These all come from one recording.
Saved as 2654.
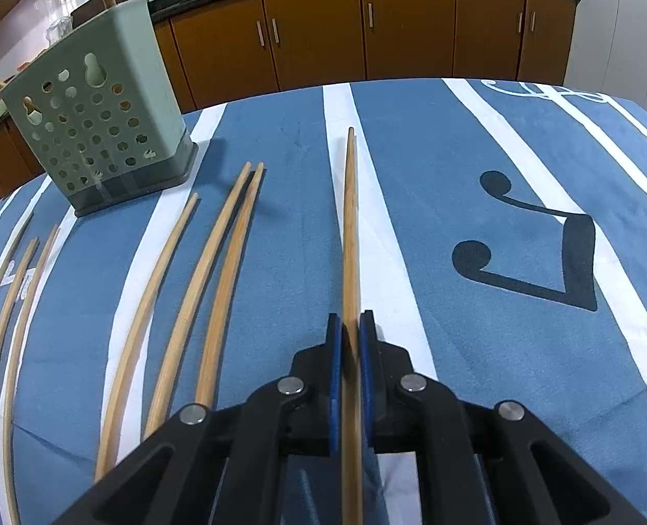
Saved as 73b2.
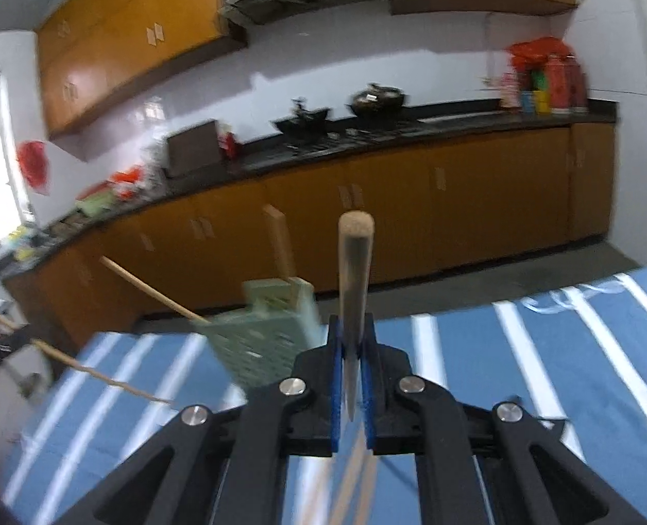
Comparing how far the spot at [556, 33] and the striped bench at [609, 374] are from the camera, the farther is the spot at [556, 33].
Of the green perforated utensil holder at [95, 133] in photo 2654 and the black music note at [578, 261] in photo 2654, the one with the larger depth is the green perforated utensil holder.
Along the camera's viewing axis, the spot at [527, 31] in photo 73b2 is 1306 millimetres out.
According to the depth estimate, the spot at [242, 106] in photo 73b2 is 1760 millimetres from the camera.
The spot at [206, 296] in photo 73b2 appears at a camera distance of 1744 millimetres.
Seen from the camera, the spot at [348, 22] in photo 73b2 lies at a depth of 1471 millimetres.
